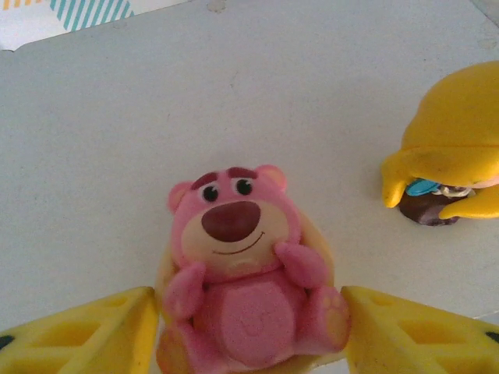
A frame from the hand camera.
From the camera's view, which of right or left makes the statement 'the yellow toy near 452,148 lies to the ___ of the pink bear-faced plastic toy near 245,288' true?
Right.
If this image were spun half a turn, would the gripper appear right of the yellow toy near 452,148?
Yes.
